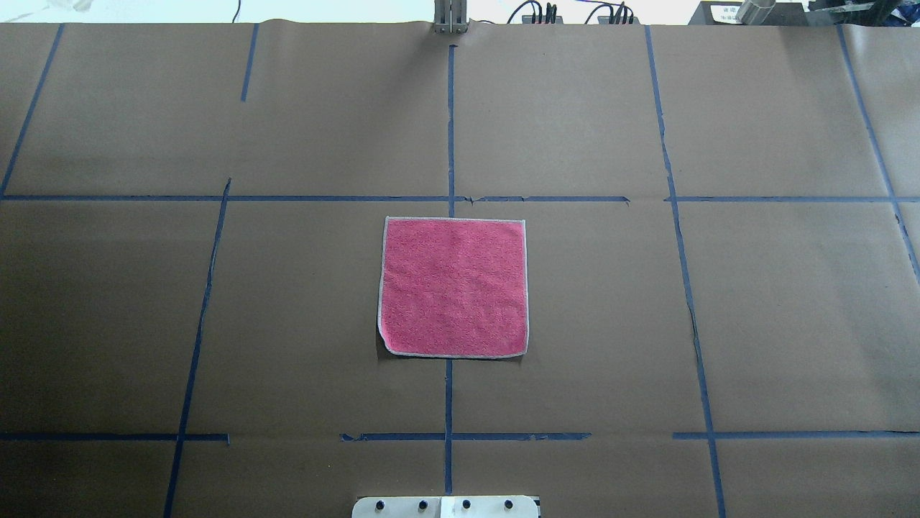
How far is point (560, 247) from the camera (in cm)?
86.4
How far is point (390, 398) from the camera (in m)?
0.774
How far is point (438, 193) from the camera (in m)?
0.899
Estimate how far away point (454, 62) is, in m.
1.004
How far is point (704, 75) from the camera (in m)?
0.992
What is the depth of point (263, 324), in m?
0.814
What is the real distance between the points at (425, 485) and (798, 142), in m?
0.900
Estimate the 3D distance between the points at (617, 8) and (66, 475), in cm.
133.2
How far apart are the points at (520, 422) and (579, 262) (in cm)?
28.3
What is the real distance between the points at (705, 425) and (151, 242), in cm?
94.9
